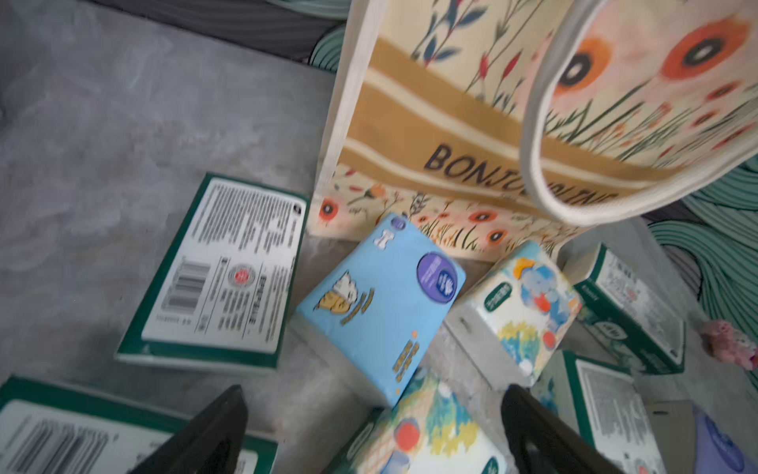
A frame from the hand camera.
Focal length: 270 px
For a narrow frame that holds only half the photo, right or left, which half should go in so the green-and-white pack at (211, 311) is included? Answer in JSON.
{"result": "left"}
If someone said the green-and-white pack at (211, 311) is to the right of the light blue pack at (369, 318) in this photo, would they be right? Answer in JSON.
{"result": "no"}
